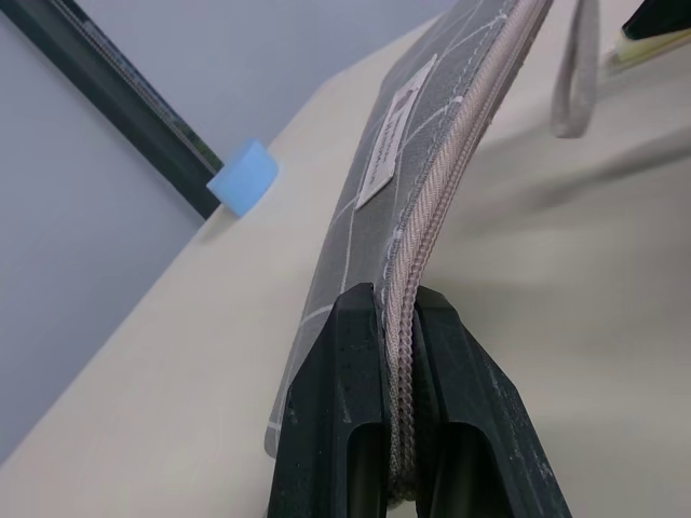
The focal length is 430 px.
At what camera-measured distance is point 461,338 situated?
7.0 cm

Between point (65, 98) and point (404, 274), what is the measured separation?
870 millimetres

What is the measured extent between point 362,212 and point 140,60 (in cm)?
81.1

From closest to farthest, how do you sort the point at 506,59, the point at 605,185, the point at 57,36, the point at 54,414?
1. the point at 506,59
2. the point at 605,185
3. the point at 54,414
4. the point at 57,36

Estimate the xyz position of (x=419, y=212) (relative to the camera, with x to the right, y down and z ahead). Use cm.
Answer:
(1.4, -0.9, 8.0)

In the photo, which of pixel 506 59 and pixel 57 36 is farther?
pixel 57 36

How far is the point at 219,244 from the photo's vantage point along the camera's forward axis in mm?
529

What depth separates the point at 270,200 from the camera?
531 millimetres

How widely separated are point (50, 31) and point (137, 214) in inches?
12.62

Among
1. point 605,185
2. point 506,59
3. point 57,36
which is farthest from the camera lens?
point 57,36

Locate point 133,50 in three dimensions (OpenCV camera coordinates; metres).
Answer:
(-0.381, -0.379, 0.759)

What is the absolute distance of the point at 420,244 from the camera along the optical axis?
7.8 centimetres

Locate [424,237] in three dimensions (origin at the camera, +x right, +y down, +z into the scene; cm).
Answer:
(1.5, -0.4, 7.9)

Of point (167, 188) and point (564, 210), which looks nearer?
point (564, 210)

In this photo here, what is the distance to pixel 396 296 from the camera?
0.245 ft

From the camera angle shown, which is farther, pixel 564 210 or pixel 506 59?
pixel 564 210

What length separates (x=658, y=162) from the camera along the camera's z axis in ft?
0.623

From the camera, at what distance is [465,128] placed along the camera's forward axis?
0.279ft

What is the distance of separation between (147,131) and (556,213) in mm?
757

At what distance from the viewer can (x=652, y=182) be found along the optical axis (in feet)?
0.605

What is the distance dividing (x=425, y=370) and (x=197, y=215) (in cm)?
86.9

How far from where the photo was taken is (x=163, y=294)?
1.738 feet
